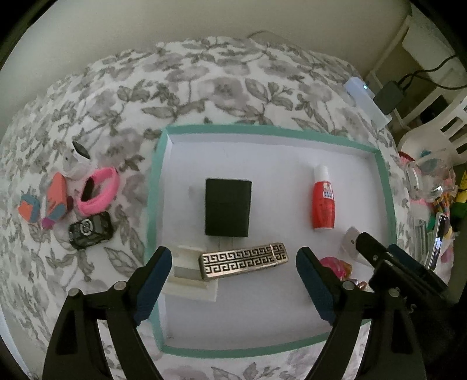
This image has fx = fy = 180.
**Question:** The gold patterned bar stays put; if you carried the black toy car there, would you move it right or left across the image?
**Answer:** Right.

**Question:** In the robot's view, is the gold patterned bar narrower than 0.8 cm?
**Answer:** Nope.

